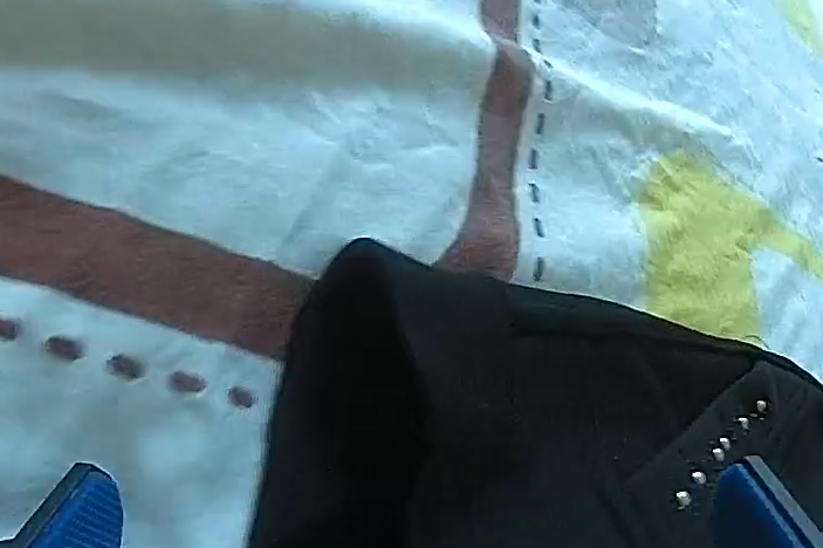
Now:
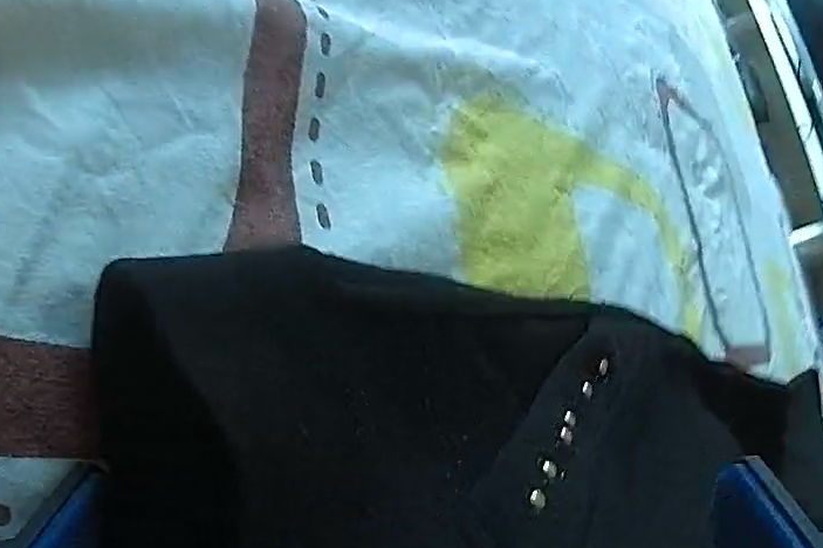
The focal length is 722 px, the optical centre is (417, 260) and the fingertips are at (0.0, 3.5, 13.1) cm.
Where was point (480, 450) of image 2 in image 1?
[637, 451]
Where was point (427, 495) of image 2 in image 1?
[584, 477]
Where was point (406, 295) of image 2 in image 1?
[578, 315]
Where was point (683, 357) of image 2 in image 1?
out of view
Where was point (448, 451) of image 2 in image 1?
[608, 446]
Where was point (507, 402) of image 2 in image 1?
[668, 416]
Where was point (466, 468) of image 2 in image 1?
[623, 463]
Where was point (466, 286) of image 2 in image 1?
[642, 313]
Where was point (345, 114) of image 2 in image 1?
[560, 150]
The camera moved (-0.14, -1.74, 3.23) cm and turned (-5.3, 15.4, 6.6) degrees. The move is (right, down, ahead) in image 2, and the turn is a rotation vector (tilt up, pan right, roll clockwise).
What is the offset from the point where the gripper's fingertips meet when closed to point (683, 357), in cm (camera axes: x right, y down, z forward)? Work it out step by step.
In image 1: out of view, so can't triangulate
Depth by eye: about 29.8 cm
Right of the camera: about 11.6 cm
Down from the camera: about 4.2 cm
From the fingertips = (right, down, depth) - fingertips = (11.6, 4.2, 29.8) - (0.0, 3.5, 13.1) = (11.6, 0.7, 16.7) cm
Is that point where the fingertips would close? no
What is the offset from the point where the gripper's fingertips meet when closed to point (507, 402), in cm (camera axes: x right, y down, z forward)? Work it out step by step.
In image 1: (668, 416)
Lens distortion: noticeable, but triangulation still works here
Without the rotation = (668, 416) rotated by (5.3, -15.4, -6.6) degrees = (474, 323)
Parallax in y = 323 - 402 = -79 px
Pixels from centre = 323 - 260 = 63 px
Depth = (focal length * move down - pixels from centre * move ahead) / parallax = (722 * (-1.74) - 63 * 3.23) / (-79) = (-1256.28 - 203.49) / (-79) = -1459.77 / (-79) = 18.5 cm
Right of the camera = (x - centre x) * depth / focal length = (507 - 417) * 18.5 / 722 = 2.3 cm
Down from the camera = (y - centre y) * depth / focal length = (402 - 260) * 18.5 / 722 = 3.6 cm
From the fingertips = (right, down, depth) - fingertips = (2.3, 3.6, 18.5) - (0.0, 3.5, 13.1) = (2.3, 0.1, 5.4) cm
Is that point where the fingertips would close? no
